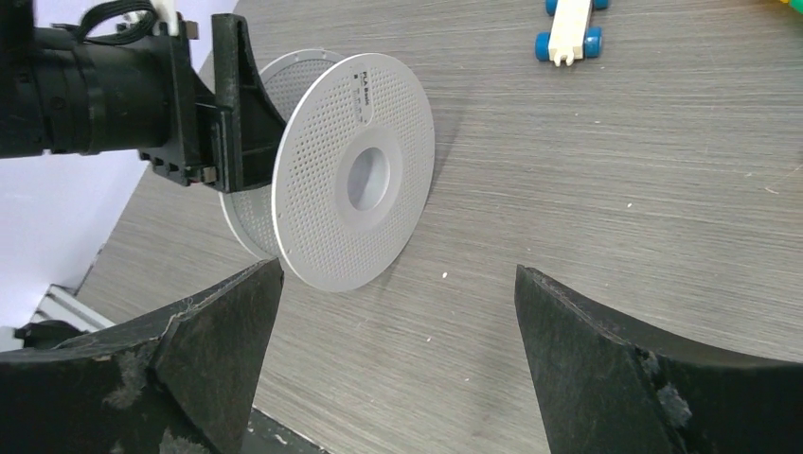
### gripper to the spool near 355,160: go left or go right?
left

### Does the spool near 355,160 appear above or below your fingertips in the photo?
above

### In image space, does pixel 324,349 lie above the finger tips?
no

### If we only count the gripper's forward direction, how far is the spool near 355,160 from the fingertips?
around 0.179 m

